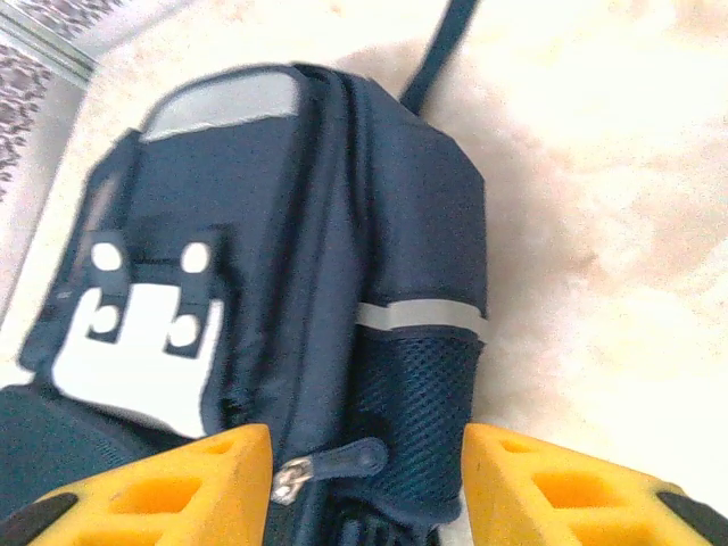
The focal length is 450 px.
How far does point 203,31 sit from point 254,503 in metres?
0.573

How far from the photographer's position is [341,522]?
172 mm

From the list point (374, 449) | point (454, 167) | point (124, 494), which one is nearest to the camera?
point (124, 494)

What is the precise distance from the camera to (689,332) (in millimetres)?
182

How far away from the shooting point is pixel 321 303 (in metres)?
0.191

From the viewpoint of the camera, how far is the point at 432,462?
17.0cm

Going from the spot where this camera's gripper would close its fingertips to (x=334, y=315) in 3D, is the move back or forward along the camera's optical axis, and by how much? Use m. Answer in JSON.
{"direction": "forward", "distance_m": 0.094}

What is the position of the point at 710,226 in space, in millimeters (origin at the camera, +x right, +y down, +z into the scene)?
(147, -22, 188)

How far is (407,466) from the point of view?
17.0cm

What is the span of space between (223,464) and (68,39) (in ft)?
2.799

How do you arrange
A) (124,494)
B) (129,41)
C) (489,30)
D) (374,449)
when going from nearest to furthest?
(124,494), (374,449), (489,30), (129,41)

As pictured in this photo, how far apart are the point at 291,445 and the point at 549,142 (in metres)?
0.199

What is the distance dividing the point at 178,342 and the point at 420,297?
109 mm

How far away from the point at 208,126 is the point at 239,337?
123 mm

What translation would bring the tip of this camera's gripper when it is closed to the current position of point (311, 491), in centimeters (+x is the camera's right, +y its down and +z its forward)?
(-2.1, 4.7, 7.8)

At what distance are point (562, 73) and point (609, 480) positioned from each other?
0.242m

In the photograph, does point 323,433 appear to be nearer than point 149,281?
Yes

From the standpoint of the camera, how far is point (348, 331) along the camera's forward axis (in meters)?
0.186

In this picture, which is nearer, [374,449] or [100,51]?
[374,449]

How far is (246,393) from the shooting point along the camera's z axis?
0.587 feet

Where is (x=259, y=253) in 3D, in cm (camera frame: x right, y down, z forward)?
(-4.6, -1.1, 19.6)

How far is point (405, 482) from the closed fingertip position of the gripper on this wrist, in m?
0.088

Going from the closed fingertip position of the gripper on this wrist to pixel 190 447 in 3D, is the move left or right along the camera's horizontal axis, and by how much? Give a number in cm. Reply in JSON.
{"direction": "left", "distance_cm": 3.1}

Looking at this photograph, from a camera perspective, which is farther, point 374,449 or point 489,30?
point 489,30

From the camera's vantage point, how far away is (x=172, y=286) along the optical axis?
21.4 centimetres

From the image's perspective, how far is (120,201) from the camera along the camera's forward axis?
0.265 metres

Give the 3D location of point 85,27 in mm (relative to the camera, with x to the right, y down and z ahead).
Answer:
(-411, -369, 653)
